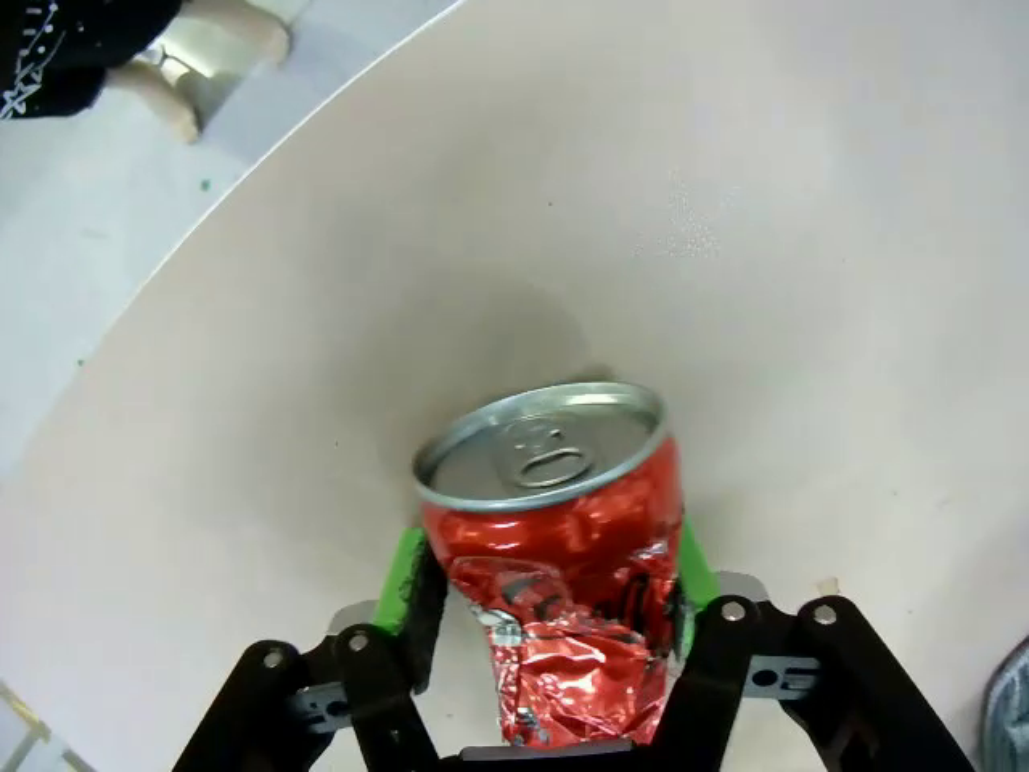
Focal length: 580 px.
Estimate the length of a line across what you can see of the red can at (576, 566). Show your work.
True size: about 4.9 cm
Endpoints: (452, 581), (675, 555)
Size in pixels = sqrt((675 - 452)^2 + (581 - 555)^2) = 225 px
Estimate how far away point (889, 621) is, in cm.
16.2
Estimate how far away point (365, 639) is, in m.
0.104
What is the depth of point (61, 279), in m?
1.023
